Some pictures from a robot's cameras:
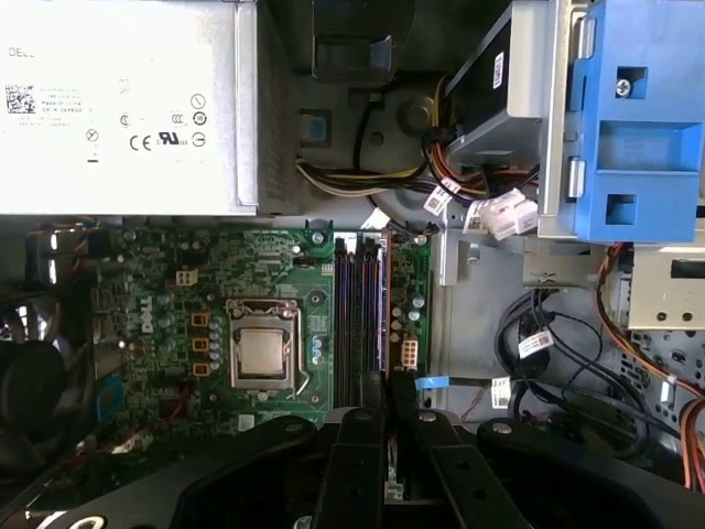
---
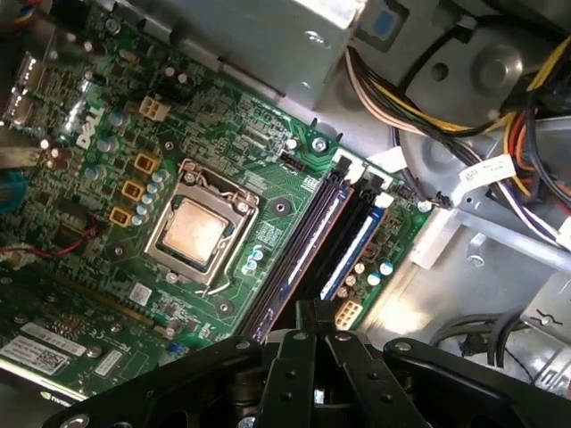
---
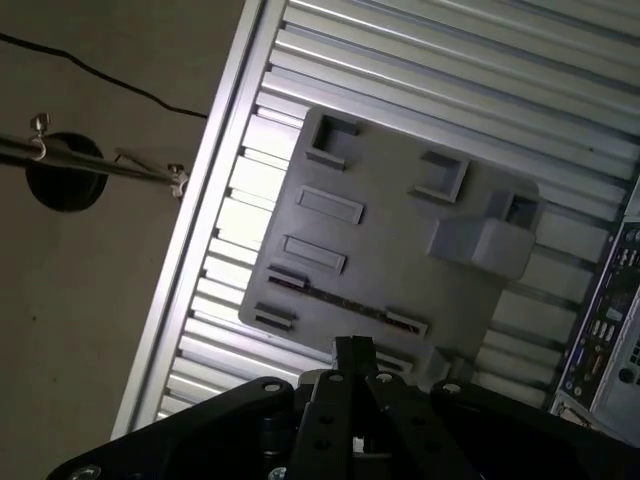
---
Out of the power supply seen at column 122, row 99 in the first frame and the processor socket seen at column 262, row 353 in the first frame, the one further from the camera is the processor socket.
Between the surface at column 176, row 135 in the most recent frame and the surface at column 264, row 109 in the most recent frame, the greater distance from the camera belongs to the surface at column 176, row 135 in the most recent frame.
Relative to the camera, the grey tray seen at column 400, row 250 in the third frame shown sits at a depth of 0.350 m.
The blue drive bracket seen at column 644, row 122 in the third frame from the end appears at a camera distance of 0.150 m.
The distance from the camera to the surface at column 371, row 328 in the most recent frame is 0.353 m.
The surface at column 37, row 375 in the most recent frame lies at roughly 1.201 m from the camera.
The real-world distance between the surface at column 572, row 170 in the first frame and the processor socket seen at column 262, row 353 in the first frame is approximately 0.233 m.
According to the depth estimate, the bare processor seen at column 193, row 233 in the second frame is 0.213 m from the camera.
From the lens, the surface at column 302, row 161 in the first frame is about 0.289 m away.
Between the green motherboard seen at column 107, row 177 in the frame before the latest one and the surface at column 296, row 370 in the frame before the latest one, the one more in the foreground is the surface at column 296, row 370 in the frame before the latest one.
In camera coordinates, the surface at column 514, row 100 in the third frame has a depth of 0.347 m.
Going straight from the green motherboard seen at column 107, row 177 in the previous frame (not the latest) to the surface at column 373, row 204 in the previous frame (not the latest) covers 0.158 m.
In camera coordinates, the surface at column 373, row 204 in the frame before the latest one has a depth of 0.195 m.
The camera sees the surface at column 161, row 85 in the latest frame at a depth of 1.142 m.
